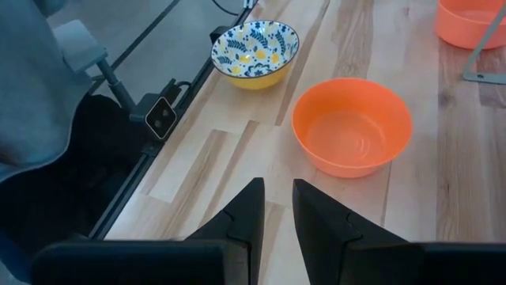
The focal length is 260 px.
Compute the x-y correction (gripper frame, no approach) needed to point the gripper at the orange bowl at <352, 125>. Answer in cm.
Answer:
10.8 cm right and 3.1 cm down
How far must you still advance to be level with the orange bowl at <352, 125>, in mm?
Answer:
201 mm
